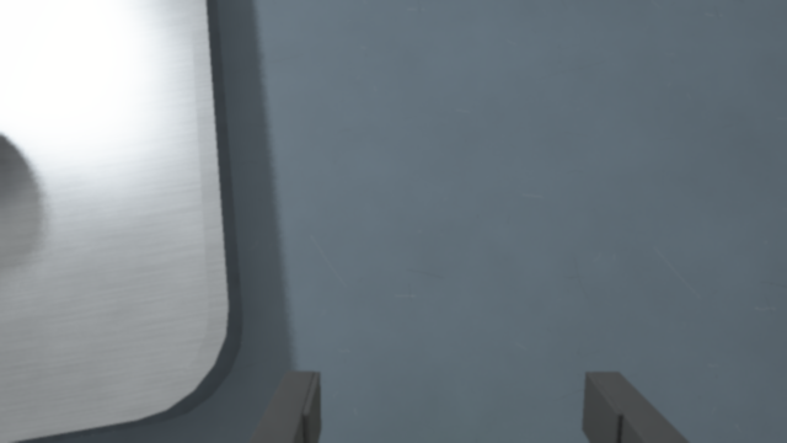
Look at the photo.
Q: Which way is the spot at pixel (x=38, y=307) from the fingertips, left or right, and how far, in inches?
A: From here, 6.7 in left.
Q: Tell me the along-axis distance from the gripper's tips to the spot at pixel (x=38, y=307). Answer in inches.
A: 4.0 in.
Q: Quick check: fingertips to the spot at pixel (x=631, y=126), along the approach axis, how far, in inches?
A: About 5.6 in, forward only.
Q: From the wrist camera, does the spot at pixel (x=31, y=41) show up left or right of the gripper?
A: My answer: left.
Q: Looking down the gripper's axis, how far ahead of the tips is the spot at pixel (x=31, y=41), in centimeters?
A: Roughly 17.3 cm ahead of the tips.
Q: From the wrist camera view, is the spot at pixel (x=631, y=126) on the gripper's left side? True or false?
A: False.
